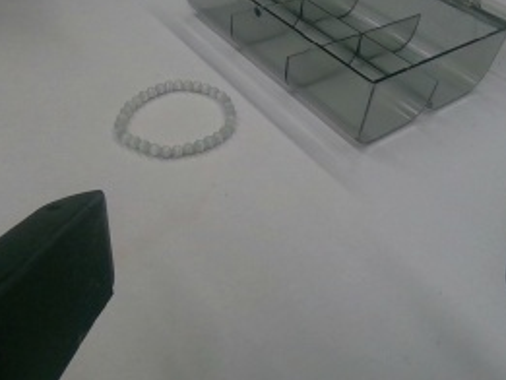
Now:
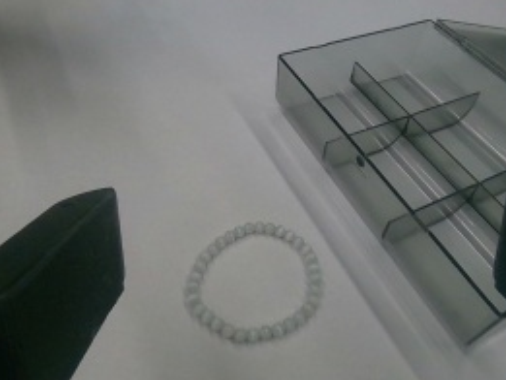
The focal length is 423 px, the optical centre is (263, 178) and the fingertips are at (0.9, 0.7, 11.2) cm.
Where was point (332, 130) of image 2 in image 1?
out of view
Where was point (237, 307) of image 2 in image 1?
[161, 134]
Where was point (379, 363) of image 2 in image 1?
[290, 162]
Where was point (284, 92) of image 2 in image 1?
out of view
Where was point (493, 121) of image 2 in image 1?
[376, 12]
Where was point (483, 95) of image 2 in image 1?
out of view
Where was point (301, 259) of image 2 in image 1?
[217, 103]
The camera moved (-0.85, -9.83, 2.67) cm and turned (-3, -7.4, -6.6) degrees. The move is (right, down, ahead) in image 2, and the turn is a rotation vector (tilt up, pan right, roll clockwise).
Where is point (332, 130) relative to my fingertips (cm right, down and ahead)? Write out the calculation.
In image 1: out of view, so can't triangulate
Depth by eye ≈ 22.6 cm
Right of the camera = (x − centre x) × depth ÷ focal length = (332 − 263) × 22.6 ÷ 423 = 3.7 cm
Down from the camera = (y − centre y) × depth ÷ focal length = (130 − 178) × 22.6 ÷ 423 = -2.6 cm
From the fingertips = (right, down, depth) − fingertips = (3.7, -2.6, 22.6) − (0.9, 0.7, 11.2) = (2.8, -3.3, 11.4) cm
Is that point where the fingertips would close? no
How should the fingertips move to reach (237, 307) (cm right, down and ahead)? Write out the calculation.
In image 1: (161, 134)
Lens distortion: small
With the camera's turn undone = (161, 134) rotated by (3, 7.4, 6.6) degrees = (224, 104)
Shift in y = 104 − 307 = -203 px
Pixels from centre = 104 − 178 = -74 px
Depth = (focal length × move down − pixels from centre × move ahead) ÷ shift = (423 × (-9.83) − (-74) × 2.67) ÷ (-203) = (-4158.09 − (-197.58)) ÷ (-203) = -3960.51 ÷ (-203) = 19.5 cm
Right of the camera = (x − centre x) × depth ÷ focal length = (237 − 263) × 19.5 ÷ 423 = -1.2 cm
Down from the camera = (y − centre y) × depth ÷ focal length = (307 − 178) × 19.5 ÷ 423 = 5.9 cm
From the fingertips = (right, down, depth) − fingertips = (-1.2, 5.9, 19.5) − (0.9, 0.7, 11.2) = (-2.1, 5.2, 8.3) cm
Is that point where the fingertips would close? no
